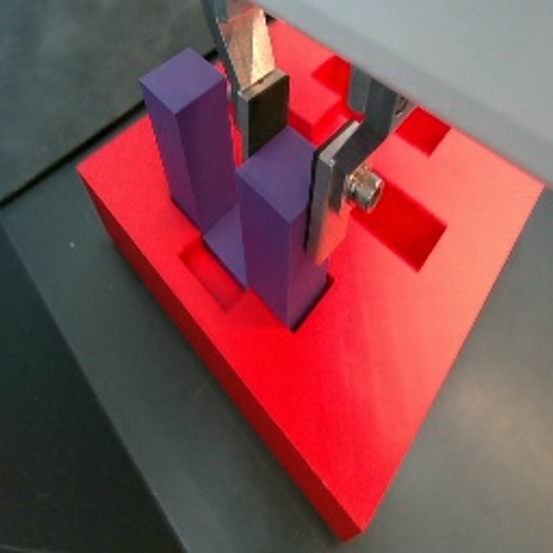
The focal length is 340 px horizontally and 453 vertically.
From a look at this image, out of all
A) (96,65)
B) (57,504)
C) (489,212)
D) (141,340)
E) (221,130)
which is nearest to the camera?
(57,504)

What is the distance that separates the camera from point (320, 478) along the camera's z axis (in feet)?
0.457

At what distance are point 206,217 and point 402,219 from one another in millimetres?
125

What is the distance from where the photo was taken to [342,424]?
0.487 feet

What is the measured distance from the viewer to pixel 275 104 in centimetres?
13.6

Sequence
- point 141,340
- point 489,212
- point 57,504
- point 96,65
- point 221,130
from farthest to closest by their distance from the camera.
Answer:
point 96,65, point 141,340, point 489,212, point 221,130, point 57,504

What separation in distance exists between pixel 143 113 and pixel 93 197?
0.138 metres

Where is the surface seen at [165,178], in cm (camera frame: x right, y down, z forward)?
(-6.7, -4.9, 21.7)

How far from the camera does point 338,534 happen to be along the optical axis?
0.166 m

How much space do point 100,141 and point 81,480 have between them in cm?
24.8

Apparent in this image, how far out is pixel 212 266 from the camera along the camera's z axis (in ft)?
0.675

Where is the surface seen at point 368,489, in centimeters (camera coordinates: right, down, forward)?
(4.0, 6.4, 13.7)

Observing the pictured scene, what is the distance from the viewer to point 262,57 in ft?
0.421

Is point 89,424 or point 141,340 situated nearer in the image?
point 89,424

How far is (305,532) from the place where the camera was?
0.176 m

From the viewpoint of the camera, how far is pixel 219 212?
8.18 inches

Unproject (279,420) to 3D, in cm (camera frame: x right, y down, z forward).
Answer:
(0.4, 4.7, 15.0)

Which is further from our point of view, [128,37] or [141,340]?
[128,37]

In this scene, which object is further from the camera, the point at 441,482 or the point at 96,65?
the point at 96,65

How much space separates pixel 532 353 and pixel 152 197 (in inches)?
10.05

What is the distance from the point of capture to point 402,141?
228 millimetres

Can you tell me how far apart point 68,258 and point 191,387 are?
132mm

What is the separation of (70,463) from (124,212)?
0.350ft
